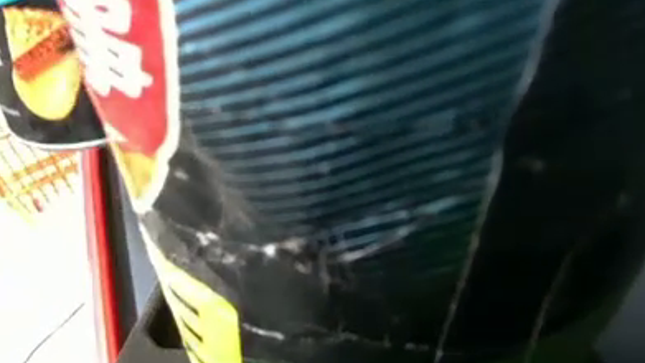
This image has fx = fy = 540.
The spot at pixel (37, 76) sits 0.16 m from the camera.
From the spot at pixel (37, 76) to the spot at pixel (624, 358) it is 0.22 m.
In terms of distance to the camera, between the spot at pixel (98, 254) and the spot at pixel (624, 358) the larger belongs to the spot at pixel (98, 254).
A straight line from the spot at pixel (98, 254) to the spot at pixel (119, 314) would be 0.03 m long.
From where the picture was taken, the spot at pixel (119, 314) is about 0.21 m away.
